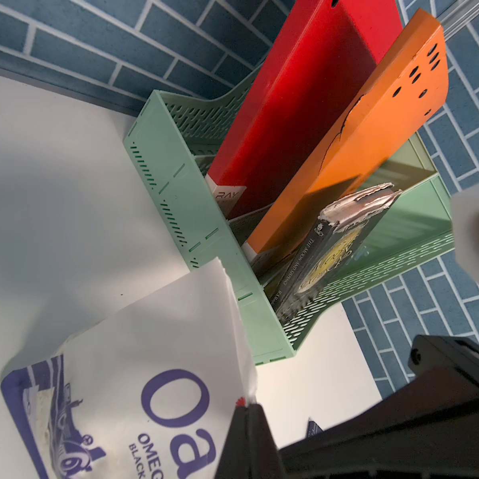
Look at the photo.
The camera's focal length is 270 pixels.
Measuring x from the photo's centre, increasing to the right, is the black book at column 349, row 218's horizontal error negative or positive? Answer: positive
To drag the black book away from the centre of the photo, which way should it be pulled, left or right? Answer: right
